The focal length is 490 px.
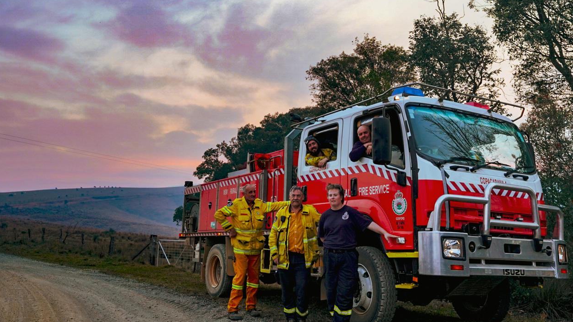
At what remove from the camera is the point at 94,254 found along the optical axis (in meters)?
24.9

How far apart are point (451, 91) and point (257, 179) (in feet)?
14.4

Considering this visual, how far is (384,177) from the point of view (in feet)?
21.6

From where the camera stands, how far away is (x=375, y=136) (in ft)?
20.1

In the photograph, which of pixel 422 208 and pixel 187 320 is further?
pixel 187 320

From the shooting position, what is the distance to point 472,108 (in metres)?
7.36

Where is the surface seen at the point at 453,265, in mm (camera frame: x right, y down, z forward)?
(1926, 1208, 5616)

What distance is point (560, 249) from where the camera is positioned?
6.61m

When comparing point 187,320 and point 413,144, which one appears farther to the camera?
point 187,320

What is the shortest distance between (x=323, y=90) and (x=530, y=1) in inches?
642

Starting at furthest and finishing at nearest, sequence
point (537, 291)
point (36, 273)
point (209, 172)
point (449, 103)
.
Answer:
point (209, 172), point (36, 273), point (537, 291), point (449, 103)

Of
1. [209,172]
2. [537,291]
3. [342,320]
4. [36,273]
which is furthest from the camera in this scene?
[209,172]

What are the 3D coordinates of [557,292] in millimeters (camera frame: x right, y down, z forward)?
(5826, 2836, 10479)

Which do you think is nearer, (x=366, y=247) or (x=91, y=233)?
(x=366, y=247)

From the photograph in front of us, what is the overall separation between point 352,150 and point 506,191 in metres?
2.15

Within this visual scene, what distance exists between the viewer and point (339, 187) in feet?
20.8

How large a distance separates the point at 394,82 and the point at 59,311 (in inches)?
983

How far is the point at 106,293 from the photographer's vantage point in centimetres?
1051

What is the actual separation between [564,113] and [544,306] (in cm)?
629

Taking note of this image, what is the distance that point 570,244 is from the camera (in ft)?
37.5

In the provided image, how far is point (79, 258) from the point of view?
2167cm

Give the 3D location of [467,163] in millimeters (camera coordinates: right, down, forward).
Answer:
(2399, 30, 6442)

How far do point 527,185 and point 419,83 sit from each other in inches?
83.5
